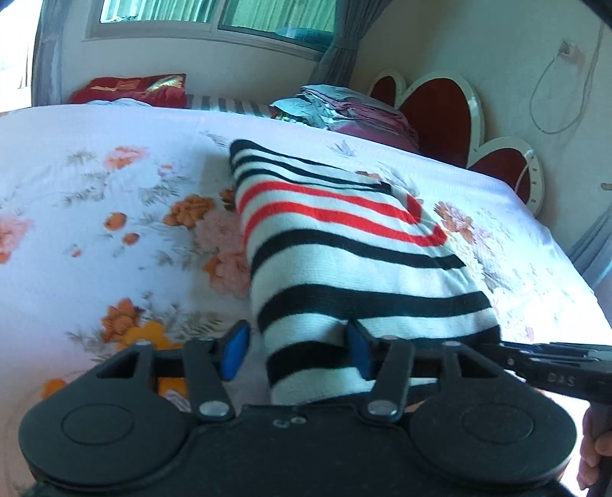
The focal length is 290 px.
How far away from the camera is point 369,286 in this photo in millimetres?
173

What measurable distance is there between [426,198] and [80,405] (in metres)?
0.52

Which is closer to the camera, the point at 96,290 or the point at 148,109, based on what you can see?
the point at 96,290

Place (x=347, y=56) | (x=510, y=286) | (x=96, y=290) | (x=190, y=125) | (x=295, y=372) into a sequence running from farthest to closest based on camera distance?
(x=347, y=56) → (x=190, y=125) → (x=510, y=286) → (x=96, y=290) → (x=295, y=372)

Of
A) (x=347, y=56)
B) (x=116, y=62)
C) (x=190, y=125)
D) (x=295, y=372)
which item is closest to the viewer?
(x=295, y=372)

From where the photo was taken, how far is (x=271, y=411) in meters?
0.06

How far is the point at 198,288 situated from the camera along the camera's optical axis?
19.7cm

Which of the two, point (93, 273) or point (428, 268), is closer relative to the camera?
point (93, 273)

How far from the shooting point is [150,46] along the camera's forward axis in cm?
119.1

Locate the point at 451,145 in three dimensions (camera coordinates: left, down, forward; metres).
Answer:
(-0.755, -0.555, 1.182)

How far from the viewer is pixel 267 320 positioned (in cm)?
14.8

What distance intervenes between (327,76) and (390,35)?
58.1 centimetres

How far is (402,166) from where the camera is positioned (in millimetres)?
536

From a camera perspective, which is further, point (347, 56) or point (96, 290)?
point (347, 56)

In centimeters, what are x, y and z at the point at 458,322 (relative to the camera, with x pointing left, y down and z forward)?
(-12.2, 4.9, 18.8)

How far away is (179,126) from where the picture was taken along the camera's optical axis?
1.268ft

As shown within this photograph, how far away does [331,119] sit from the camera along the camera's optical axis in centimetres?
98.8

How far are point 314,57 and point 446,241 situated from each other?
6.115 ft

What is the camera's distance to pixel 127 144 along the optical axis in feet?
1.02

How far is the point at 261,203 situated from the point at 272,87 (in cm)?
179.9

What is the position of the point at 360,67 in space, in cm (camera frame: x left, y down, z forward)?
(-43.5, -132.3, 162.6)

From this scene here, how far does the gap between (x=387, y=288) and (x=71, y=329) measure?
0.687ft

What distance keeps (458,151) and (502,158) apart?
26.6 centimetres
